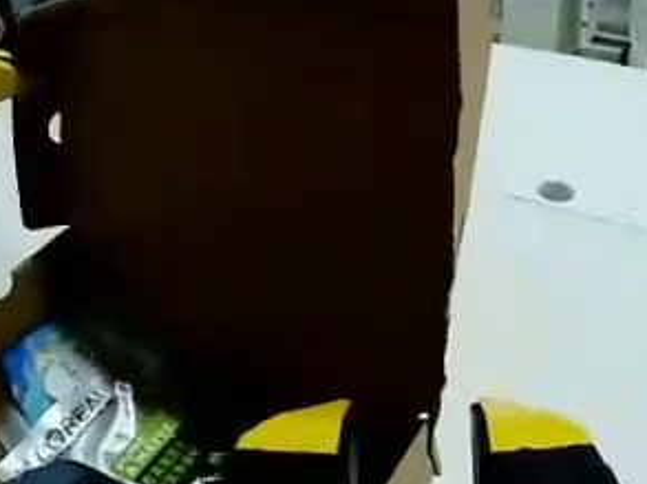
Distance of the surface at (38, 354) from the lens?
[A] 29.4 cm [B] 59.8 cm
A

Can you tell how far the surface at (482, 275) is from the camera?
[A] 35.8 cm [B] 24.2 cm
A

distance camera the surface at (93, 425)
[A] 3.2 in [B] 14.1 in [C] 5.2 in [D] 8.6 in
D

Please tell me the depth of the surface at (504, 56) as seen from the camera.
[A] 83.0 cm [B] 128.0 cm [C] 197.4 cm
A

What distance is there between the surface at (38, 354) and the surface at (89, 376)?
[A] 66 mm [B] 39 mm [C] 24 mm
A

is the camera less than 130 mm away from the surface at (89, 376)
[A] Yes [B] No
B

